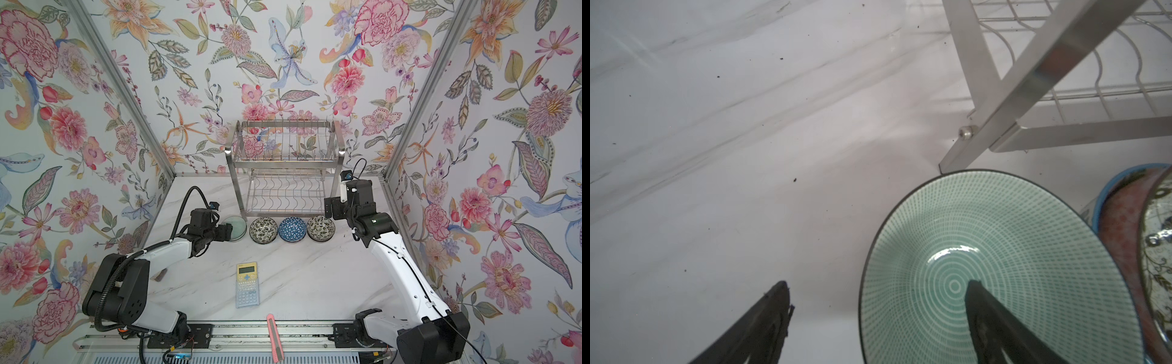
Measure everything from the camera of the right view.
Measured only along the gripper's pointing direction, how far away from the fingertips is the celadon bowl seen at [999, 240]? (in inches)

1.6 inches.

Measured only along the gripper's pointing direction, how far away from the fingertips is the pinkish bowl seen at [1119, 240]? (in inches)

0.7 inches.

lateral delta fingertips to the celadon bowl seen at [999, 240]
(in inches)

3.2 inches to the right.

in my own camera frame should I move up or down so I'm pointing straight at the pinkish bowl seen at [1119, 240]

Up.

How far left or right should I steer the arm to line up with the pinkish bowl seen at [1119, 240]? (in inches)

4.9 inches to the right.

